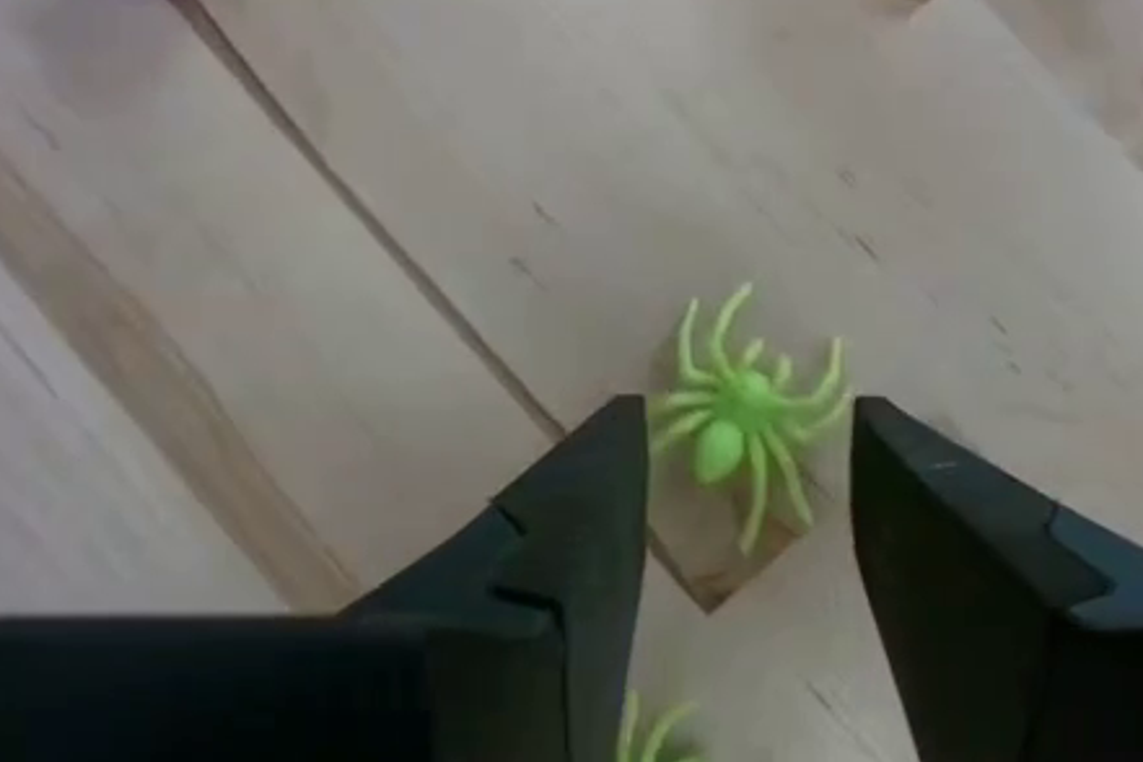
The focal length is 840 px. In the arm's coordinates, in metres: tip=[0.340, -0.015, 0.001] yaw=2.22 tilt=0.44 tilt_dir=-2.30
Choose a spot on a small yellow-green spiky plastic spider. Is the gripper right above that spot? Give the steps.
Small yellow-green spiky plastic spider: at (745, 418)
Spot straight below the gripper: (766, 441)
Error right in the picture ≈ -0.003 m
Error up in the picture ≈ 0.003 m
Picture right, in the arm's axes = (cos(yaw), sin(yaw)) = (cos(2.22), sin(2.22)) = (-0.605, 0.797)
Picture up, in the arm's axes = (-sin(yaw), cos(yaw)) = (-0.797, -0.605)
Move = error right × picture right + error up × picture up = -0.003 × (-0.605, 0.797) + 0.003 × (-0.797, -0.605) = (-0.001, -0.004) m
New position = tip + move = (0.340, -0.015) + (-0.001, -0.004) = (0.339, -0.019) m
Length of the move = √((-0.001)² + (-0.004)²) = 0.004 m
Lined up (within 0.02 m)? 0.004 < 0.02, so yes
